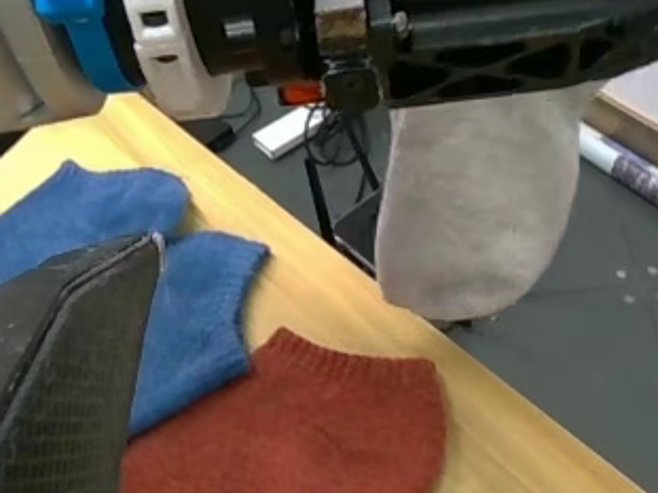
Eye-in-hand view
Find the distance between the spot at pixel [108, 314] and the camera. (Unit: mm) 90 mm.
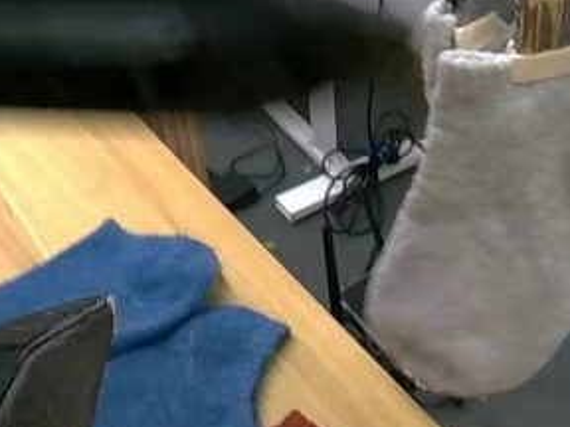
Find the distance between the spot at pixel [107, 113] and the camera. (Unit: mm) 111 mm.
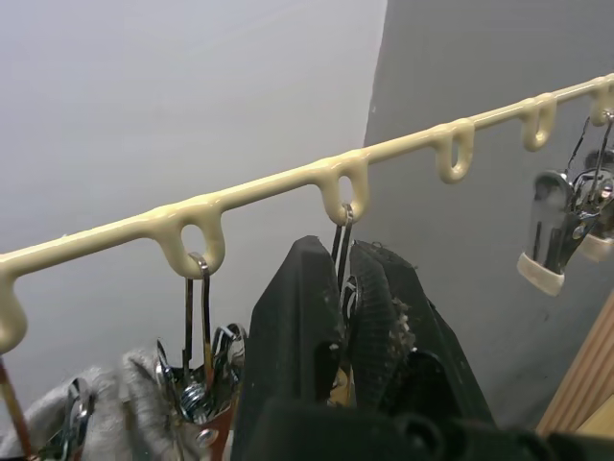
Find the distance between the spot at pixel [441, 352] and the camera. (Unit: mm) 64 mm.
